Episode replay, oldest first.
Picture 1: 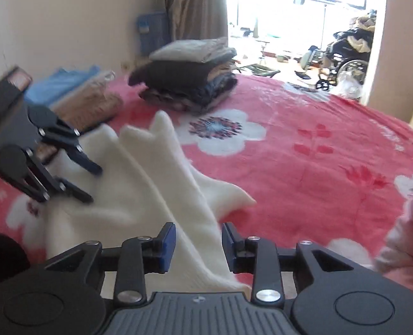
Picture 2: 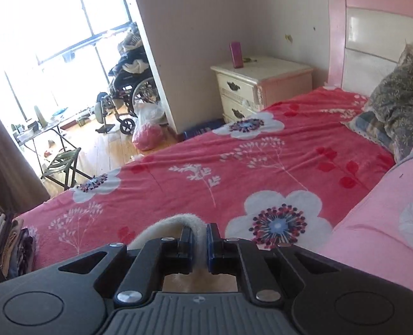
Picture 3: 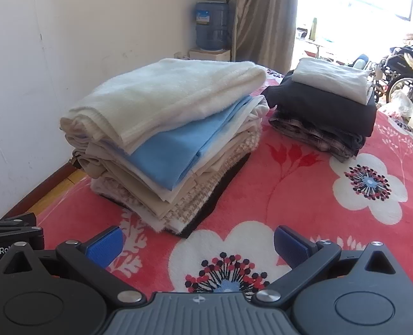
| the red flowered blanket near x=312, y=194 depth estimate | 0.452 m. |
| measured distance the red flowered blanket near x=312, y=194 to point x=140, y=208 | 0.336 m. |
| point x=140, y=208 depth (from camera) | 0.373 m. |
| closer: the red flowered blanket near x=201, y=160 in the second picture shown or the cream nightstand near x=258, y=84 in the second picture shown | The red flowered blanket. |
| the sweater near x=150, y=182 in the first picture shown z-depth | 0.312 m. |
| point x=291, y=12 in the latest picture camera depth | 1.364 m. |
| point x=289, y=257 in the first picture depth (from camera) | 0.088 m. |
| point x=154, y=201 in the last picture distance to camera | 0.337 m. |
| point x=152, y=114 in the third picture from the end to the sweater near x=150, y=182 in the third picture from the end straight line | 0.429 m. |
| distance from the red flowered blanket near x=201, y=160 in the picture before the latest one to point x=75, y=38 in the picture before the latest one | 2.946 m. |
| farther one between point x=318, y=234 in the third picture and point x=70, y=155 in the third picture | Point x=70, y=155 in the third picture. |
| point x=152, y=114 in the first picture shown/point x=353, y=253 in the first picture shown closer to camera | Point x=353, y=253 in the first picture shown. |
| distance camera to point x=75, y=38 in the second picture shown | 2.458 m. |
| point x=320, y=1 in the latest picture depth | 2.348 m. |
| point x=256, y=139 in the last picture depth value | 0.492 m. |
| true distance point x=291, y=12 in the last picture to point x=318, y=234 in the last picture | 1.633 m. |
